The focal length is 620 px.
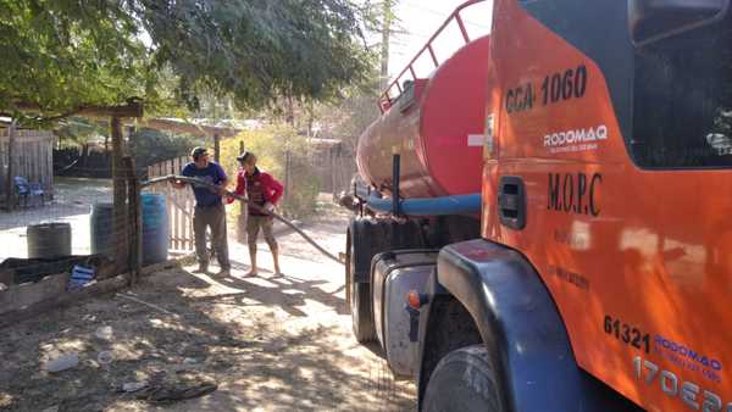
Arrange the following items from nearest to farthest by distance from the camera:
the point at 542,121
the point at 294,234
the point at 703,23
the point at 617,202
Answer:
1. the point at 703,23
2. the point at 617,202
3. the point at 542,121
4. the point at 294,234

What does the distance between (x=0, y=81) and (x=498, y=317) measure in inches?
201

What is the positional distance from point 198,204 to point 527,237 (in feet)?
21.9

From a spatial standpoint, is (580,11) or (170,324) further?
(170,324)

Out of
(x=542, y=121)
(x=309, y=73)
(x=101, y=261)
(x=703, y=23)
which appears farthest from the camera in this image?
(x=101, y=261)

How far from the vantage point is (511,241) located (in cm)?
219

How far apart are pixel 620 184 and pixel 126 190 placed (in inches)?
264

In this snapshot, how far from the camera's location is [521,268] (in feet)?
6.72

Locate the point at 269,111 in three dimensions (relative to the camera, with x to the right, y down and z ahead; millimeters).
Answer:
(-960, -936, 6121)

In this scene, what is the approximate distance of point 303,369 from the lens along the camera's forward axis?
4.71 meters

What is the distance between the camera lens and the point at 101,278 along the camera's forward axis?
22.8 feet

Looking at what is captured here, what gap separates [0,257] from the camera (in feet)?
30.2

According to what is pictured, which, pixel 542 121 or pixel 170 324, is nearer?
pixel 542 121

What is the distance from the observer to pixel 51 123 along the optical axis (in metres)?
7.68

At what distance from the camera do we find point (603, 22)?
5.56 ft

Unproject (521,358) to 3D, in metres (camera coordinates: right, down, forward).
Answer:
(0.45, 0.44, 1.79)

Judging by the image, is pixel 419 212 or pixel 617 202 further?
pixel 419 212

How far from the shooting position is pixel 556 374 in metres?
1.77

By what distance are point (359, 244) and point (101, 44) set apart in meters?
2.46

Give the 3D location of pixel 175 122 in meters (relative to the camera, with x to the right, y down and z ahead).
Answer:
(-3.47, -1.52, 11.23)

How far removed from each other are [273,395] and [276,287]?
348 cm

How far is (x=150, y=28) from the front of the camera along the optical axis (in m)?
4.15

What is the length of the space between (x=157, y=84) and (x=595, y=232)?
5216 mm
